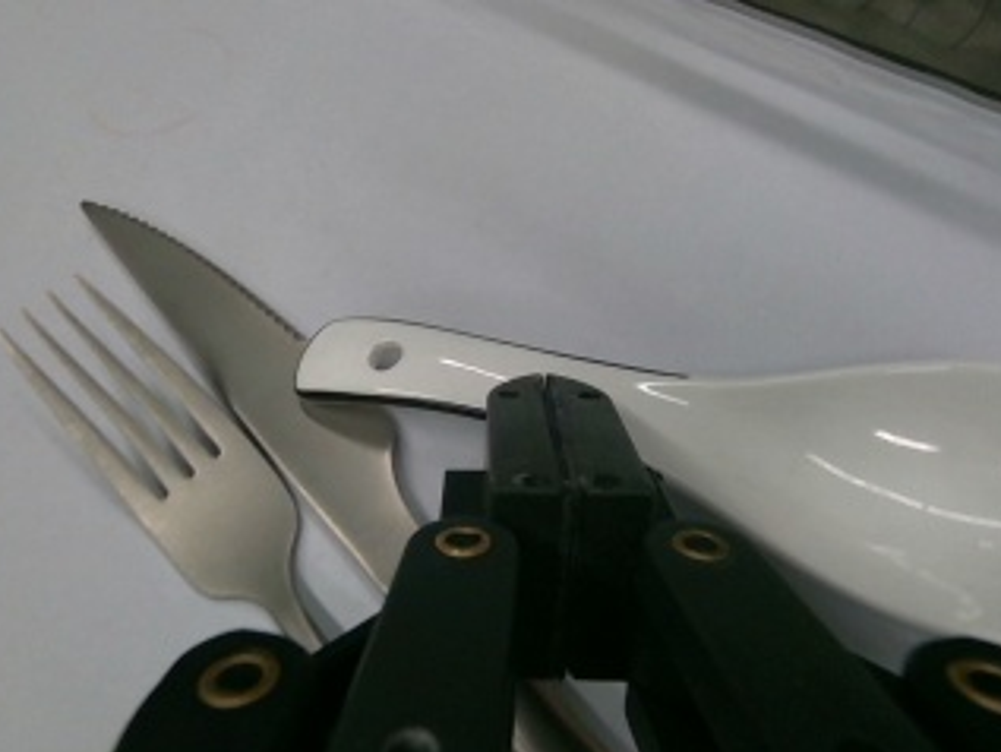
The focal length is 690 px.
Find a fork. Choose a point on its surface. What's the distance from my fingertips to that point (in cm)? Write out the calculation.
Where the fingertips would meet: at (527, 419), depth ≈ 11.2 cm
Fork: at (206, 497), depth ≈ 12.4 cm
Ahead = object depth - fingertip depth = 12.4 - 11.2 = 1.2 cm
Right of the fingertips ≈ -5.7 cm
Down from the fingertips ≈ 1.5 cm
Distance = √(ahead² + right² + down²) = √(1.2² + (-5.7)² + 1.5²) = 6.0 cm
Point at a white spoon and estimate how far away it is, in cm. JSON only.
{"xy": [926, 481], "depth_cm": 8.9}
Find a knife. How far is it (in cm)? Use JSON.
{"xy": [326, 443], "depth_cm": 12.6}
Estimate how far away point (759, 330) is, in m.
0.12
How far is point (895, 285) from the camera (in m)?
0.12
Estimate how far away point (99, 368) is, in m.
0.14
